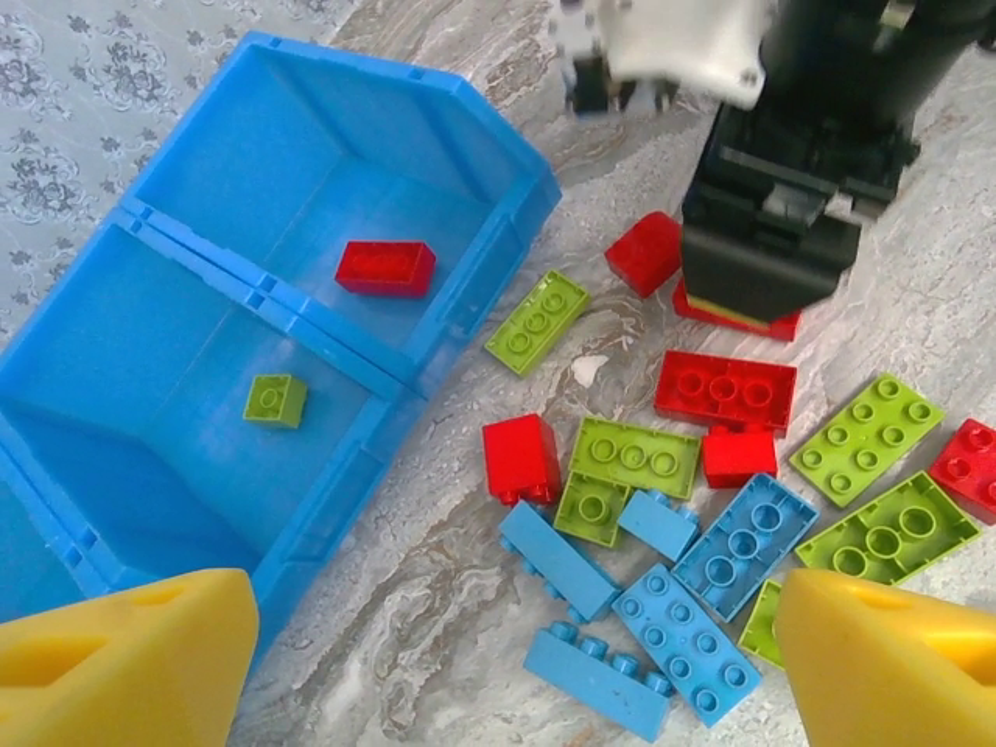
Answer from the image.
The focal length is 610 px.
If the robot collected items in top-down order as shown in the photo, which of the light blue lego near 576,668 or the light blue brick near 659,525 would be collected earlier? the light blue brick
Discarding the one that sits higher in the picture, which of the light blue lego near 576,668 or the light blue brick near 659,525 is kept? the light blue lego
